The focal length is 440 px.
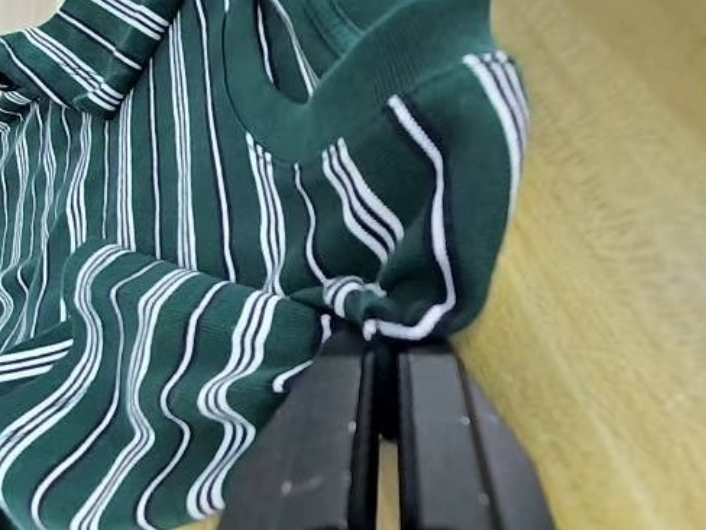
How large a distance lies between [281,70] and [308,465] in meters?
0.13

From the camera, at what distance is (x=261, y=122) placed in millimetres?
142

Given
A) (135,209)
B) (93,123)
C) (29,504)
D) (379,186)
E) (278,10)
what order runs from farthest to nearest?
(93,123) > (135,209) > (278,10) > (29,504) > (379,186)

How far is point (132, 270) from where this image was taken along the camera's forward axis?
0.461 feet

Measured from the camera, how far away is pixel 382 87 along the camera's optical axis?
93 mm

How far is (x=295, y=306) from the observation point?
0.329 feet

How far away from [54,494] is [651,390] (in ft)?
0.46

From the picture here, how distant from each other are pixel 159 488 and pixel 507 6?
144mm

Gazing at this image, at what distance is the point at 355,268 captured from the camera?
0.10 m

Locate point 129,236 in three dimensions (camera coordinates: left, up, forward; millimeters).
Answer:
(90, 11, 183)

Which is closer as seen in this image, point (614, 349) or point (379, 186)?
point (614, 349)

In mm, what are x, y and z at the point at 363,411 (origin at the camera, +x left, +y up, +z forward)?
(-2, -23, 67)

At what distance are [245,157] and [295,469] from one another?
105mm

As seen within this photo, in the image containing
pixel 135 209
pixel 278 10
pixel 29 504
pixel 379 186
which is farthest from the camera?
pixel 135 209

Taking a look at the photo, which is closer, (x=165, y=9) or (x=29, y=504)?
(x=29, y=504)

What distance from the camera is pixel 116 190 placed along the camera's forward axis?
203 mm

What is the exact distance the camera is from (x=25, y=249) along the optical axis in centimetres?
24.2

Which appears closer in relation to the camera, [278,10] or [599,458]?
[599,458]

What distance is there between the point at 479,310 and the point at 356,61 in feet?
0.20

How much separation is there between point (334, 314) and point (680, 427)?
64mm

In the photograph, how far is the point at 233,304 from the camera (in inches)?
4.26

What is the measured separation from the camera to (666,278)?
6.9 cm

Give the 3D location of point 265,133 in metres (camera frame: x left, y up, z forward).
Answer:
(0.026, 0.039, 0.136)
